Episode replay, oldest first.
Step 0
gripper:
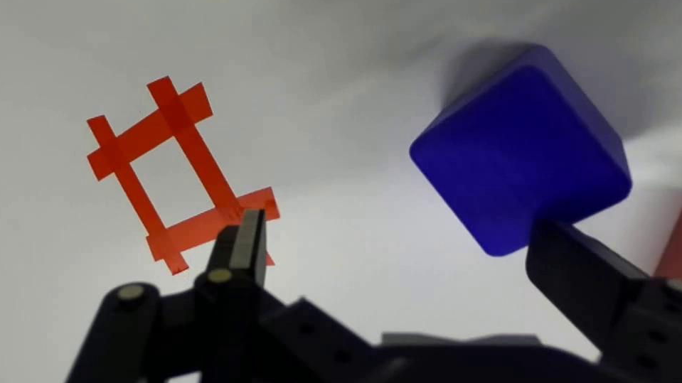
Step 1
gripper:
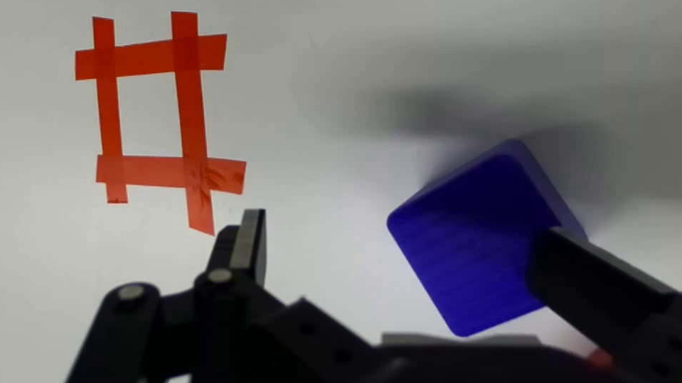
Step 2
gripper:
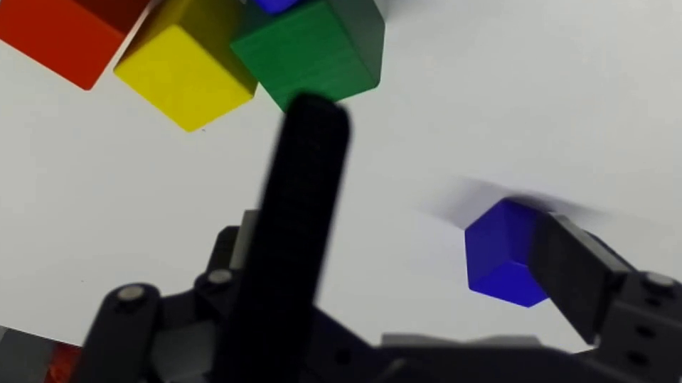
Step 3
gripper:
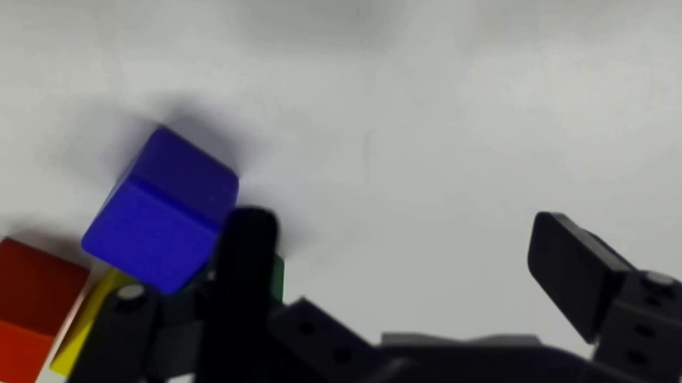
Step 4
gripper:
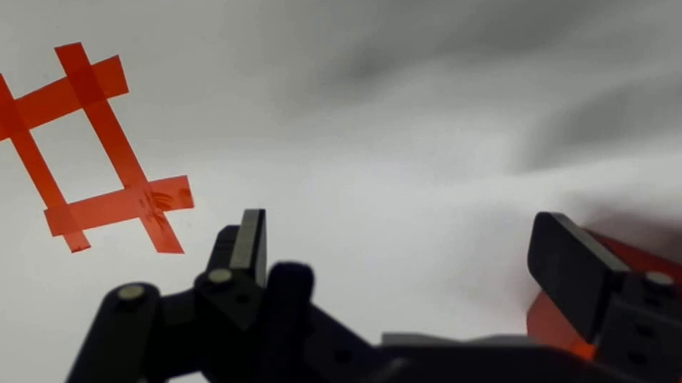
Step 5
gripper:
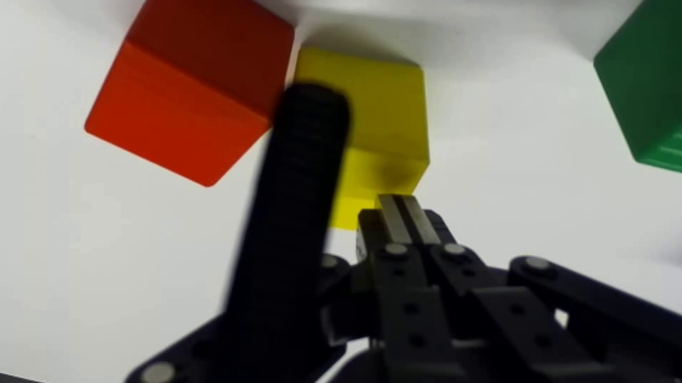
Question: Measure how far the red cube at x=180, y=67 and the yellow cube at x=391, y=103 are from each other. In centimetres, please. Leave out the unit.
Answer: 7.7

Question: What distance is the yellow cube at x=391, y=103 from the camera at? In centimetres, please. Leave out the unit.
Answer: 17.8

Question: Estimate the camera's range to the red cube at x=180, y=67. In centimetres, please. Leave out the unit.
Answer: 13.9

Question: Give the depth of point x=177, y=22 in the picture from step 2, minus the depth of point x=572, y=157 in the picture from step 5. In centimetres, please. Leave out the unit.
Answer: -3.4

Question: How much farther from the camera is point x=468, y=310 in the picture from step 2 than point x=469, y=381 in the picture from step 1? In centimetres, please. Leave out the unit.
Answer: 42.0

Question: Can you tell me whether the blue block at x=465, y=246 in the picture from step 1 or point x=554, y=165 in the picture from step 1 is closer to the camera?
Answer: blue block at x=465, y=246 in the picture from step 1

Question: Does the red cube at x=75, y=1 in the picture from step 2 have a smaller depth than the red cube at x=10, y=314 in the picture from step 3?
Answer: Yep.

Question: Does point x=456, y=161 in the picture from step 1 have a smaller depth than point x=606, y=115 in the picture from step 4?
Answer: Nope.

